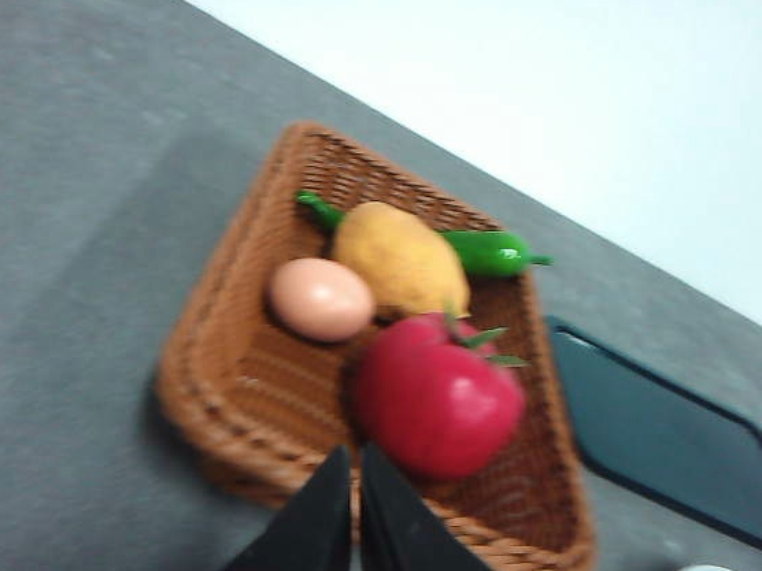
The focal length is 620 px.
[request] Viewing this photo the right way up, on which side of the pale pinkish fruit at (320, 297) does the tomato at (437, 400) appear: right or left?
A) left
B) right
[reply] B
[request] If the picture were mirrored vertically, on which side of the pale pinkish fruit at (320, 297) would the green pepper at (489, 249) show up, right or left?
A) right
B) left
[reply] A
